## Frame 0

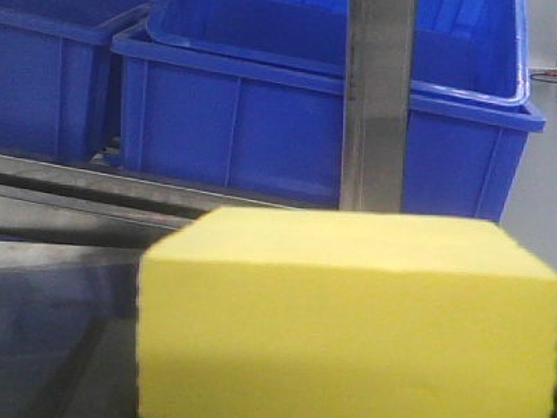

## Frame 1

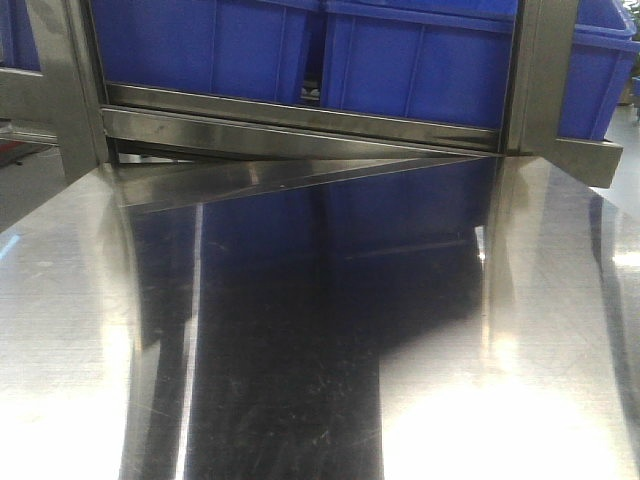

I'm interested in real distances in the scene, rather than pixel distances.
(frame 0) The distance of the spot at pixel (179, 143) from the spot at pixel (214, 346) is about 0.701 meters.
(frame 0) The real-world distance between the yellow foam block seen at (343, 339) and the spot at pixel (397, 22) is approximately 0.577 meters.
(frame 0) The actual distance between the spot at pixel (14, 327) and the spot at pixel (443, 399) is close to 0.567 meters.
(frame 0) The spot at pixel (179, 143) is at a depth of 0.773 meters.
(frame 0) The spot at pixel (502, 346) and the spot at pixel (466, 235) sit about 0.021 meters from each other.
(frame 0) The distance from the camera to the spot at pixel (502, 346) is 0.083 meters.
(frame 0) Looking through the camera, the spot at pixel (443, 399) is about 0.086 meters away.
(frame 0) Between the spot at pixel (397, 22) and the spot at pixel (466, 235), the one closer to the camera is the spot at pixel (466, 235).
